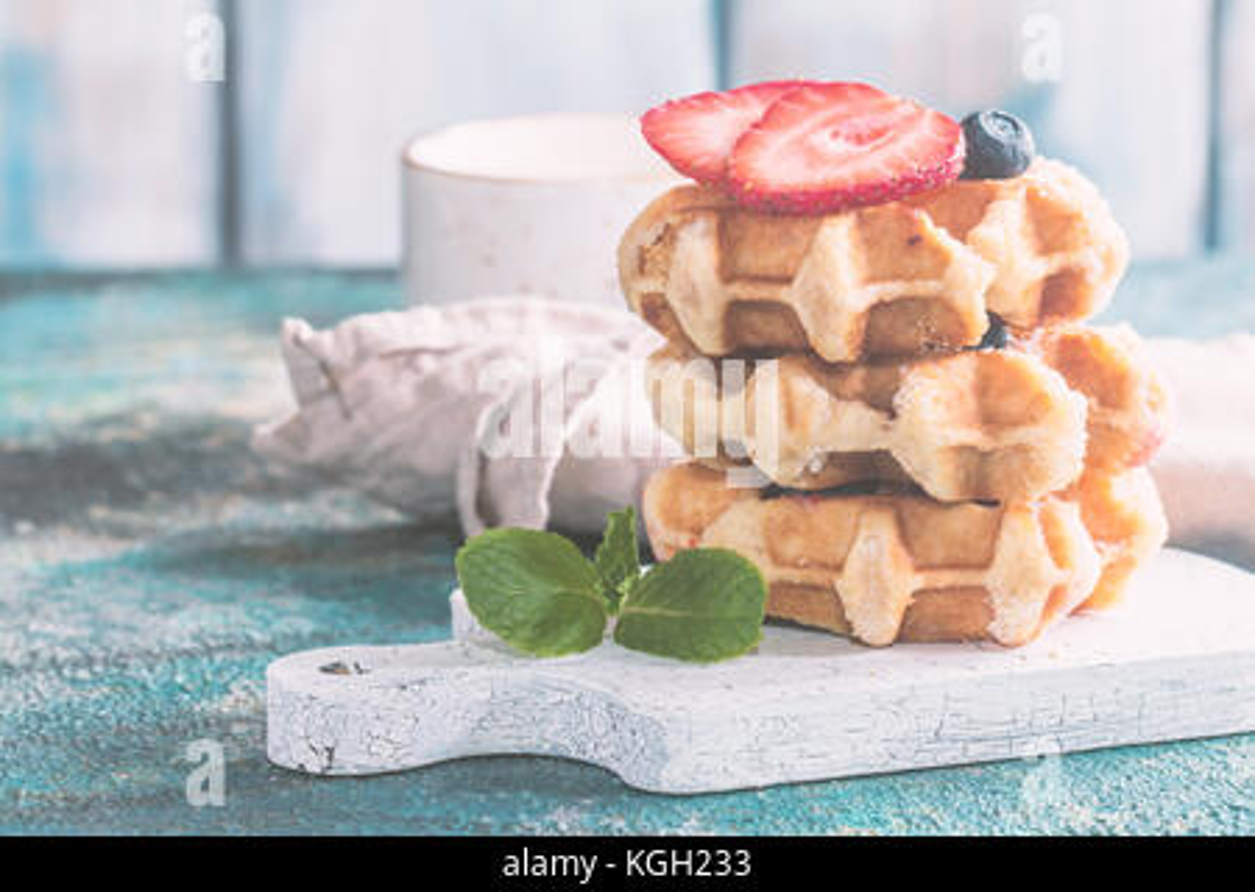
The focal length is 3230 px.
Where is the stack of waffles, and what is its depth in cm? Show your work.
Pixel: (904, 405)
Opposite edges: (626, 294), (1161, 511)
Apparent size = sqrt((1161 - 626)**2 + (511 - 294)**2) = 577 px
Real size ~ 10.7 cm
Distance = focal length * real size / apparent size = 3230 * 10.7 / 577 = 59.9 cm
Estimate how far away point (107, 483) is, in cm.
77.2
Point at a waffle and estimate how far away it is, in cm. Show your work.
Pixel: (916, 553)
Opposite edges: (653, 542), (1144, 558)
Apparent size = sqrt((1144 - 653)**2 + (558 - 542)**2) = 491 px
Real size ~ 9.1 cm
Distance = focal length * real size / apparent size = 3230 * 9.1 / 491 = 59.9 cm
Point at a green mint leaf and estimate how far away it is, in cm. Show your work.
Pixel: (534, 592)
Opposite edges: (461, 547), (603, 634)
Apparent size = sqrt((603 - 461)**2 + (634 - 547)**2) = 167 px
Real size ~ 3.1 cm
Distance = focal length * real size / apparent size = 3230 * 3.1 / 167 = 60.0 cm
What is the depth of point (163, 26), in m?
1.071
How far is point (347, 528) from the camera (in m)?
0.737
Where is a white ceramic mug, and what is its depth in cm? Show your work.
Pixel: (525, 207)
Opposite edges: (405, 238), (670, 171)
Apparent size = sqrt((670 - 405)**2 + (238 - 171)**2) = 273 px
Real size ~ 6.8 cm
Distance = focal length * real size / apparent size = 3230 * 6.8 / 273 = 80.5 cm
